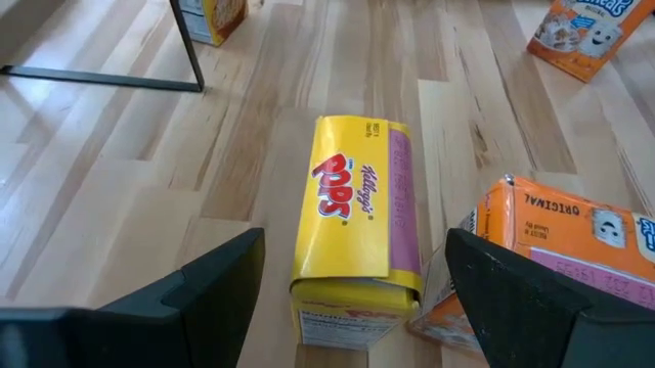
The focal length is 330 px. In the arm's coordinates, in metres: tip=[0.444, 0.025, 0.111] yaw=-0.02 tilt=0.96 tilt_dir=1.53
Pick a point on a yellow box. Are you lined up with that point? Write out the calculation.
Yellow box: at (352, 214)
Where the gripper would land if lowered straight down: (360, 244)
Error right in the image ≈ -0.003 m
Error up in the image ≈ 0.006 m
Image right, in the arm's axes = (cos(yaw), sin(yaw)) = (cos(-0.02), sin(-0.02)) = (1.000, -0.020)
Image up, in the arm's axes = (-sin(yaw), cos(yaw)) = (0.020, 1.000)
Move = error right * image right + error up * image up = -0.003 * (1.000, -0.020) + 0.006 * (0.020, 1.000) = (-0.003, 0.006) m
Target = tip + move = (0.444, 0.025) + (-0.003, 0.006) = (0.441, 0.031) m
Distance to move = sqrt((-0.003)^2 + 0.006^2) = 0.007 m
Lined up (within 0.02 m)? 0.007 < 0.02, so yes
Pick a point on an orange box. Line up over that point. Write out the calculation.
Orange box: at (554, 250)
Where the gripper would land if lowered straight down: (360, 244)
Error right in the image ≈ 0.063 m
Error up in the image ≈ -0.004 m
Image right, in the arm's axes = (cos(yaw), sin(yaw)) = (cos(-0.02), sin(-0.02)) = (1.000, -0.020)
Image up, in the arm's axes = (-sin(yaw), cos(yaw)) = (0.020, 1.000)
Move = error right * image right + error up * image up = 0.063 * (1.000, -0.020) + (-0.004) * (0.020, 1.000) = (0.063, -0.005) m
Target = tip + move = (0.444, 0.025) + (0.063, -0.005) = (0.507, 0.020) m
Distance to move = sqrt(0.063^2 + (-0.005)^2) = 0.063 m
Lined up already (within 0.02 m)? 0.063 >= 0.02, so no
